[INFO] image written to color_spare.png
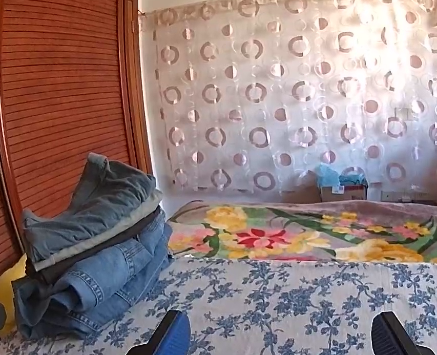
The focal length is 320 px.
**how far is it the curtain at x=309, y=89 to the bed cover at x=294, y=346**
Approximately 197.7 cm.

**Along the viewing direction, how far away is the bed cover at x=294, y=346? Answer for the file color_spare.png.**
Approximately 34.4 cm.

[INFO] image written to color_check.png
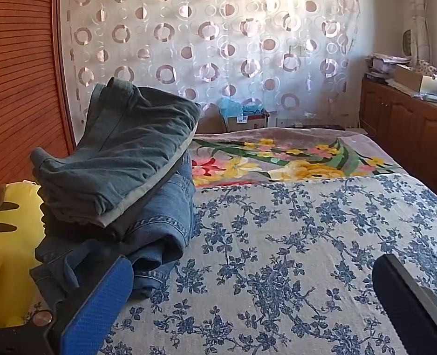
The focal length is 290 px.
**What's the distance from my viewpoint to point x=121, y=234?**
Approximately 25.4 cm.

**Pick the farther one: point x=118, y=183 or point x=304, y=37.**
Point x=304, y=37.

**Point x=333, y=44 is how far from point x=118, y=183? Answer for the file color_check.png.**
Approximately 223.4 cm.

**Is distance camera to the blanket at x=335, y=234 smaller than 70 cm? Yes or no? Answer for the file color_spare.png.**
No.

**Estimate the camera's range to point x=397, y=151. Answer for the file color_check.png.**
Approximately 174.4 cm.

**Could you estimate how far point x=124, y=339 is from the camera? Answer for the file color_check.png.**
Approximately 26.2 cm.

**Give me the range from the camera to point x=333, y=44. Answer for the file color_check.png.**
Approximately 196.2 cm.

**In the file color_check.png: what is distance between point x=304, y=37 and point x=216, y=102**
Approximately 85.2 cm.

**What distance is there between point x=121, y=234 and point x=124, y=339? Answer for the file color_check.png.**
Approximately 11.9 cm.

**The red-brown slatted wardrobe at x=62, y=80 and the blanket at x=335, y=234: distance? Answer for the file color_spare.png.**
Approximately 120.5 cm.

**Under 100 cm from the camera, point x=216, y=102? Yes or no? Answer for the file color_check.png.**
No.

